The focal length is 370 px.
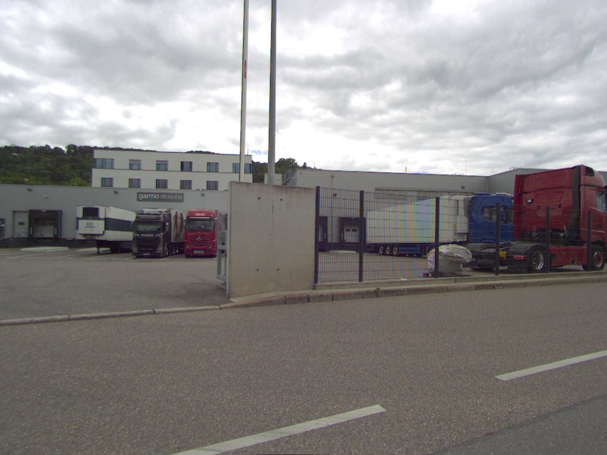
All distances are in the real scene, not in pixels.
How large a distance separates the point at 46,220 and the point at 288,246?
47458mm

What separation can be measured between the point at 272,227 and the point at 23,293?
474cm

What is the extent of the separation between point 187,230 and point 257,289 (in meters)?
23.7

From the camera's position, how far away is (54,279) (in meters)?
8.64

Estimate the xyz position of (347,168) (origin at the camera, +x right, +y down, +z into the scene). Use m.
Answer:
(5.67, -7.35, 48.92)

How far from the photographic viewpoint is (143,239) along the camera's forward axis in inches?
1139

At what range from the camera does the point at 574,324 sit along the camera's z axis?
628 cm

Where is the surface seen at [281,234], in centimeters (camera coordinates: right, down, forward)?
(-46, 13, 782)

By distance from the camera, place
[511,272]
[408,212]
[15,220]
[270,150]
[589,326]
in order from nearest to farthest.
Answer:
[589,326], [270,150], [511,272], [408,212], [15,220]

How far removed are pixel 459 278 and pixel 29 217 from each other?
49.0m

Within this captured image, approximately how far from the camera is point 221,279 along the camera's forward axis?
7.92m

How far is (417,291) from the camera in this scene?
883 centimetres

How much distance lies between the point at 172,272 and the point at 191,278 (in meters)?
1.35

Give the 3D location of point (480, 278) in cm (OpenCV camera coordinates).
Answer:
(492, 137, 1058)

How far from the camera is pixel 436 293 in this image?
28.5 ft

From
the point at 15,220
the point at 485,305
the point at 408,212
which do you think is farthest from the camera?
the point at 15,220

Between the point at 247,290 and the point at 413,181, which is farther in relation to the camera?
the point at 413,181

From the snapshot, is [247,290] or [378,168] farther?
[378,168]

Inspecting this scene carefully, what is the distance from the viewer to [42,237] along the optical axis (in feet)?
143

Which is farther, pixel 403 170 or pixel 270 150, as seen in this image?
pixel 403 170

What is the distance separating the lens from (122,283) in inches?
327

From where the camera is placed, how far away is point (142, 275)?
9.72 m

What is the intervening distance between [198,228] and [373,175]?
89.6 feet
